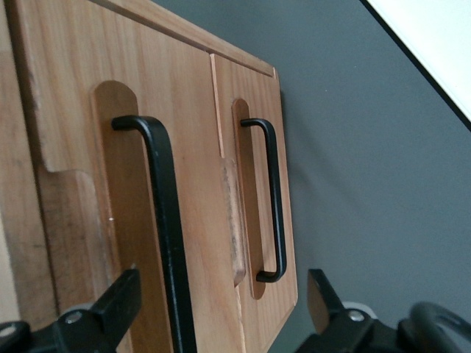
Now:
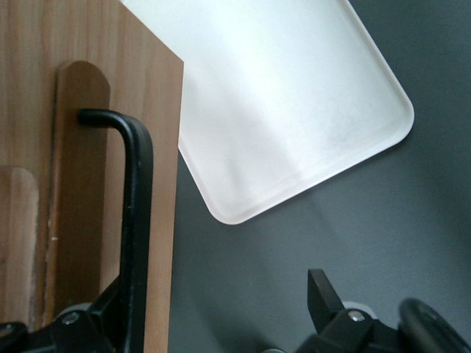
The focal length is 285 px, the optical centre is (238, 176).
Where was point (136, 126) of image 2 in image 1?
moved
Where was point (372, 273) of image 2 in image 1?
out of view
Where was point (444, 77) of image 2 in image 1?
out of view
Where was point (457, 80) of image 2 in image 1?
out of view
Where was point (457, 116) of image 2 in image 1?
out of view
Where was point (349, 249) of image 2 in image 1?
out of view
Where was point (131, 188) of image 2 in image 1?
moved
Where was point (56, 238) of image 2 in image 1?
moved
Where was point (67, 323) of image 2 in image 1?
on the gripper
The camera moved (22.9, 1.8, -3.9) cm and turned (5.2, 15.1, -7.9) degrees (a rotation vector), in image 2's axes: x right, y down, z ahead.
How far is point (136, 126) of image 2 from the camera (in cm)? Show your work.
Match in image 1: it moved, so can't triangulate
Depth ≈ 12.7 cm
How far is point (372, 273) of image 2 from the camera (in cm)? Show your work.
Match in image 1: out of view, so can't triangulate
Depth ≈ 33.7 cm
